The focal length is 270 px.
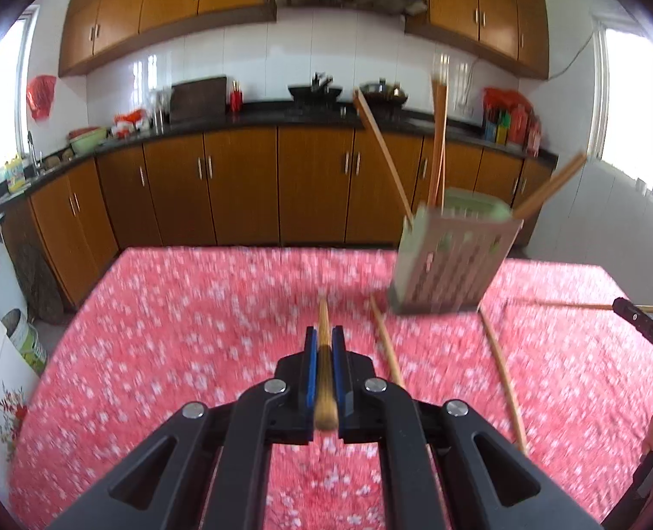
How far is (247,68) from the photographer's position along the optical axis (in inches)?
52.06

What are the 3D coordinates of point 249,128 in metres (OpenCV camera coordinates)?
(-0.364, -0.649, 1.100)

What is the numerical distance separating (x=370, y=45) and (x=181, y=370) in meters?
1.953

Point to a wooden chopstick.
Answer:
[324, 325]

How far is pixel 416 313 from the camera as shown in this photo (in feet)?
0.998

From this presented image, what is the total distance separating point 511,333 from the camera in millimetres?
282

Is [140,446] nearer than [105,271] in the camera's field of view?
Yes

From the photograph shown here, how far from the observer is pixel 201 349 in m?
0.245

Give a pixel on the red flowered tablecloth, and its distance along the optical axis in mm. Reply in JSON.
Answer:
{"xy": [174, 334], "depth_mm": 255}

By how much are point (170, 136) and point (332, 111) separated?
867mm

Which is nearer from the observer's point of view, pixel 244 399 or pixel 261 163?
pixel 244 399

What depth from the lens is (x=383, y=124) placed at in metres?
1.155

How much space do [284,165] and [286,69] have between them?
788mm

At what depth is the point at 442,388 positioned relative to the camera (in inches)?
8.82

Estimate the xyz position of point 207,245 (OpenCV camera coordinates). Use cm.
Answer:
(-69.5, -11.9, 144.4)

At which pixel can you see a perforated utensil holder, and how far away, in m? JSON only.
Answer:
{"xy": [452, 265], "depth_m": 0.263}

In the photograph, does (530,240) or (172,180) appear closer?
(172,180)

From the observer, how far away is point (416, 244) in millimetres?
251

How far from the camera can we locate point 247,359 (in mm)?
243

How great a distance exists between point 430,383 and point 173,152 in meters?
1.419
